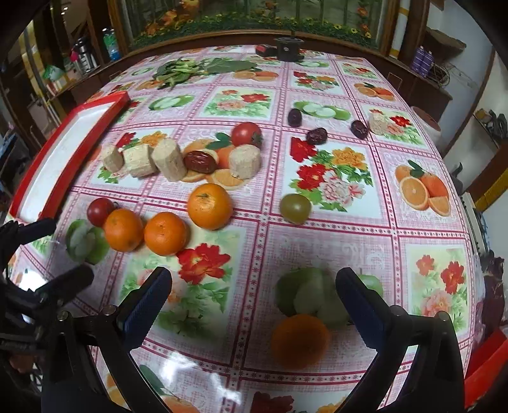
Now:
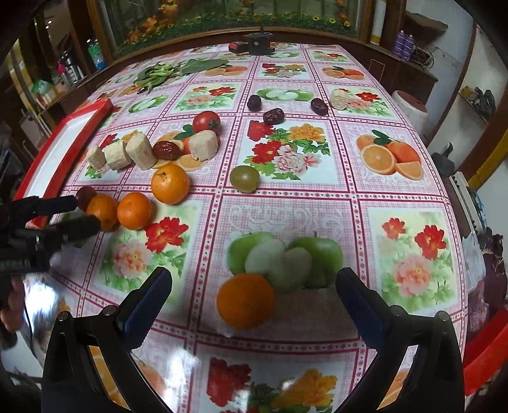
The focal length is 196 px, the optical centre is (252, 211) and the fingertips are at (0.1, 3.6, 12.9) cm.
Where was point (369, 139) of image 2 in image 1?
[406, 170]
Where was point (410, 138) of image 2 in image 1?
[440, 170]
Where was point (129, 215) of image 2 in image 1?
[162, 240]
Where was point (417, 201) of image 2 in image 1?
[445, 238]
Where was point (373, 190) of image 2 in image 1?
[411, 226]
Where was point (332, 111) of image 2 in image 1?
[370, 135]
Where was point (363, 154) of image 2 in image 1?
[401, 187]
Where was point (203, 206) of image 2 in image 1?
[246, 234]
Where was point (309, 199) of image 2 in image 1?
[355, 234]
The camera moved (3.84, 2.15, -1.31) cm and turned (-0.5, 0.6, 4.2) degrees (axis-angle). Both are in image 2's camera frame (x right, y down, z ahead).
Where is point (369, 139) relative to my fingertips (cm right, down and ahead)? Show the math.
Same point in image 1: (406, 170)
Lens distortion: too large to triangulate
Depth by eye: about 18.9 cm
Right of the camera: about 13.8 cm
Down from the camera: about -8.5 cm
From the fingertips = (right, down, depth) - fingertips = (13.8, -8.5, 18.9) - (0.1, 3.6, 12.9) = (13.7, -12.1, 6.0) cm
If I closed now, would that point be between the fingertips? no
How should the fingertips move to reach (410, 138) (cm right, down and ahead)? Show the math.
Same point in image 1: (440, 170)
Lens distortion: too large to triangulate
Depth by eye: about 18.2 cm
Right of the camera: about 21.1 cm
Down from the camera: about -9.8 cm
From the fingertips = (right, down, depth) - fingertips = (21.1, -9.8, 18.2) - (0.1, 3.6, 12.9) = (21.0, -13.4, 5.3) cm
If I closed now, would that point be between the fingertips? no
